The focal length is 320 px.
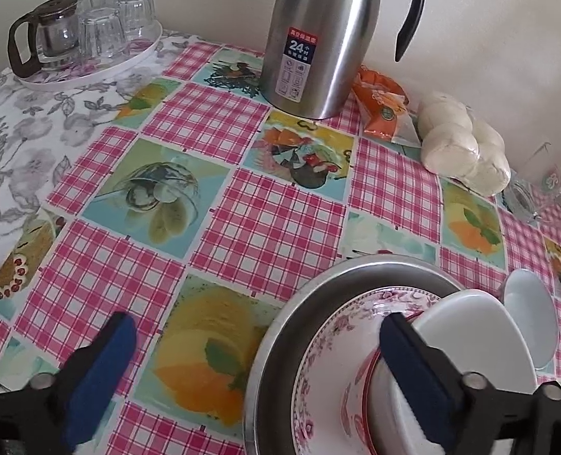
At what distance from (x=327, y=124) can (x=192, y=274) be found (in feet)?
0.897

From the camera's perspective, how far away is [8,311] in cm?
19.7

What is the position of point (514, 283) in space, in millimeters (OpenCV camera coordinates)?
(266, 62, 283)

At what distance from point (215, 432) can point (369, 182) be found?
0.304 meters

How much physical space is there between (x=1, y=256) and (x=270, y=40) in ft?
1.295

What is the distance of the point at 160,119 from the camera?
0.347m

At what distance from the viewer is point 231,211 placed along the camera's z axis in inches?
11.97

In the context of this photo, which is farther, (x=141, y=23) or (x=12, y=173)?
(x=141, y=23)

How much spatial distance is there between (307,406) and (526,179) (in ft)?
1.609

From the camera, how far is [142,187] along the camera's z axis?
29.6 centimetres

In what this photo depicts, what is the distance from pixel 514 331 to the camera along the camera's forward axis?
14.9 cm

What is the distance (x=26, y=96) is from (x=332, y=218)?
478mm

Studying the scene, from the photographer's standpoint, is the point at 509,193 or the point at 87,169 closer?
the point at 87,169

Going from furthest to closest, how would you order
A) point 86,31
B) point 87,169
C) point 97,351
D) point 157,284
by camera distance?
point 86,31 > point 87,169 > point 157,284 > point 97,351

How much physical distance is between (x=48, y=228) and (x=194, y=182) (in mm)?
159

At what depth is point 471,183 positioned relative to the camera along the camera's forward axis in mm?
395

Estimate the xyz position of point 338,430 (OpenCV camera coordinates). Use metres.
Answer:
(0.043, 0.139, 0.183)

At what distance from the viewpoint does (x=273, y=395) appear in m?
0.171

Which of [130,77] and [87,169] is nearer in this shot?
[87,169]

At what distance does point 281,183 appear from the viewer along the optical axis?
335 mm

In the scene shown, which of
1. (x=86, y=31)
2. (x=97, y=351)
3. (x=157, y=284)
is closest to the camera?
(x=97, y=351)

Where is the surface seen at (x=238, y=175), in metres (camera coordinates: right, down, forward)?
(-0.044, -0.055, 0.328)

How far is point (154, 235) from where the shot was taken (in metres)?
0.272
